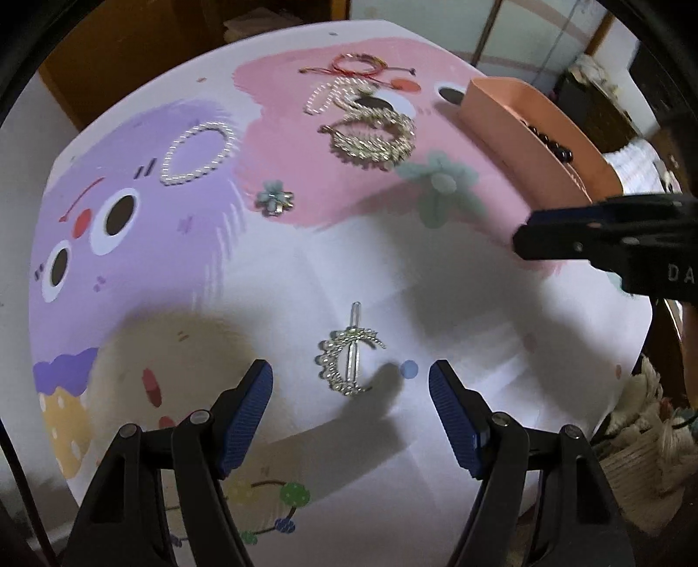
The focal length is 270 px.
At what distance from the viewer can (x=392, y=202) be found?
0.568ft

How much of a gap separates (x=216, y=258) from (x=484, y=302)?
0.572 feet

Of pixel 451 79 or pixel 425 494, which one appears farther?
pixel 451 79

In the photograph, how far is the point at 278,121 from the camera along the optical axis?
19.2 centimetres

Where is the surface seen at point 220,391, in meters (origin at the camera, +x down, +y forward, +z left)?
(0.055, 0.135, 0.073)

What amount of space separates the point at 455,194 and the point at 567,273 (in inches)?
4.68

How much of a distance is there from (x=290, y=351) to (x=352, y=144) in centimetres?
15.7

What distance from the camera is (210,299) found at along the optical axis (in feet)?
0.489

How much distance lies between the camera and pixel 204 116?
196mm

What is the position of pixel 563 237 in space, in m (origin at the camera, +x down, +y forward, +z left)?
(-0.027, 0.091, -0.099)

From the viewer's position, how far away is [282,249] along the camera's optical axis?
0.524ft

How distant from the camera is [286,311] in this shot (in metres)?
0.150

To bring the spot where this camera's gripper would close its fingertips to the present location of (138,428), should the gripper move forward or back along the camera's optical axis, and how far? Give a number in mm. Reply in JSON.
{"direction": "back", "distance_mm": 69}

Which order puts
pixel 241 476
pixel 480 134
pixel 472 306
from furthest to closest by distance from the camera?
pixel 480 134 > pixel 472 306 > pixel 241 476

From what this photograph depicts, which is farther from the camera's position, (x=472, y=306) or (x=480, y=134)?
(x=480, y=134)

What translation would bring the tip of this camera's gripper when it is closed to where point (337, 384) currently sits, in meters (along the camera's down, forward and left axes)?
(0.013, 0.010, 0.005)

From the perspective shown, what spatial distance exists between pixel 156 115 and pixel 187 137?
100 millimetres

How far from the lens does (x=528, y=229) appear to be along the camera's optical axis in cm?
10.9

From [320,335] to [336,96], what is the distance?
0.723 feet

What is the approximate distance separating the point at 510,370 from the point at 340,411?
11.1 cm

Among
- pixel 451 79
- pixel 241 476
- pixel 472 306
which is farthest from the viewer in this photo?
pixel 451 79

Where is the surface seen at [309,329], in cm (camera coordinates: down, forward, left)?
(1.9, 14.8, 2.1)

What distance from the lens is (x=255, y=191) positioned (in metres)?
0.171

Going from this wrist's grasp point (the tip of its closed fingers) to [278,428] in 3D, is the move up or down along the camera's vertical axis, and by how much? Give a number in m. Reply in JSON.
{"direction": "down", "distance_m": 0.038}

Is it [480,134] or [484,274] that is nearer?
[484,274]

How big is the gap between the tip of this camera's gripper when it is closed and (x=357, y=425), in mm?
37

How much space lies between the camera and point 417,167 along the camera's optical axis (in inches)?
7.24
